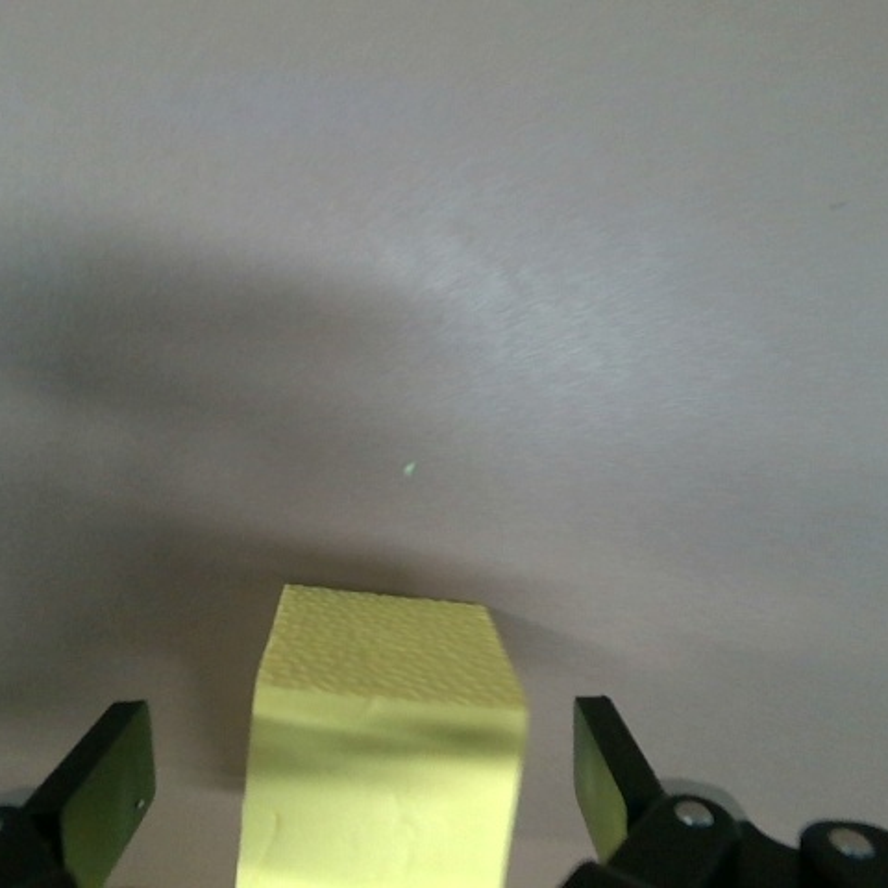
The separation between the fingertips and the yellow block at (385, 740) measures 0.7 inches.
